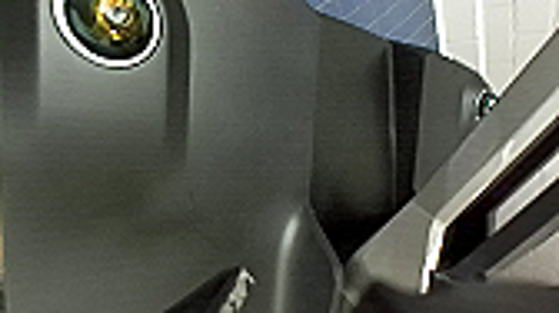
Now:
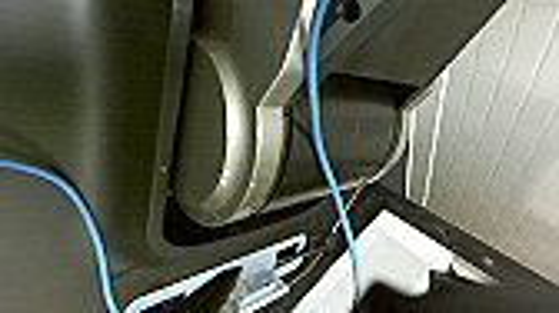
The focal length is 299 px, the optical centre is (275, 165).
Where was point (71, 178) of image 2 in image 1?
out of view
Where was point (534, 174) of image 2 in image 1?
out of view
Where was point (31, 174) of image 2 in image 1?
out of view
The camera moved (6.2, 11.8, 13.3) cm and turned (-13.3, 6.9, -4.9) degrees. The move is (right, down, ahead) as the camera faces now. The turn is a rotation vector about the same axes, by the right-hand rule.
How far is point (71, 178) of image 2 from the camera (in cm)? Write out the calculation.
Match in image 1: out of view, so can't triangulate
Depth by eye: about 17.8 cm
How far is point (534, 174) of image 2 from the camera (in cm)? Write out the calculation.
Match in image 1: out of view, so can't triangulate
Depth by eye: about 105.4 cm
